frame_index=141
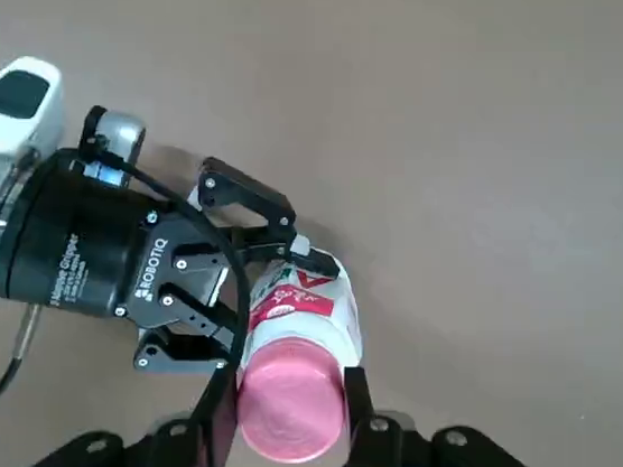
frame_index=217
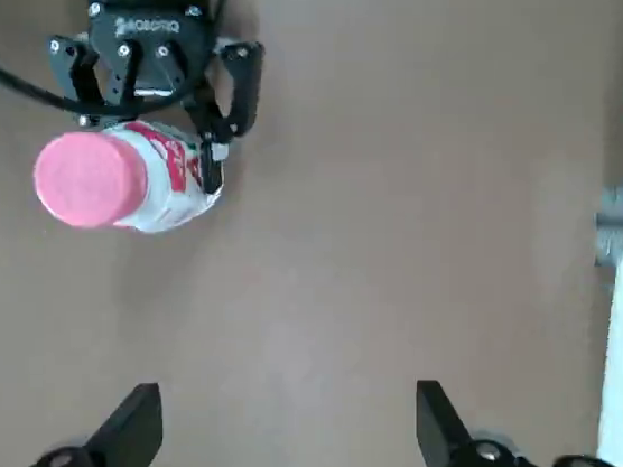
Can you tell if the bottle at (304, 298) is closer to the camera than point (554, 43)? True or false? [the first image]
True.
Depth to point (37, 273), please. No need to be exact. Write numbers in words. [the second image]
Thirty-eight centimetres.
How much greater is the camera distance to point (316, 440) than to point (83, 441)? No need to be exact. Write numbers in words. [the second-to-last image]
Four centimetres.
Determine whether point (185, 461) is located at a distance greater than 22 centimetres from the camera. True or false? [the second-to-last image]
False.
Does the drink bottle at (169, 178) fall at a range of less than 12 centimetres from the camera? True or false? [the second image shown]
False.
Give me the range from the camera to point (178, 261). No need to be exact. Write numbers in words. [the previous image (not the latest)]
Twenty-one centimetres.
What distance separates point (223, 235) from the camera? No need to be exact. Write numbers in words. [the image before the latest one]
Twenty-two centimetres.
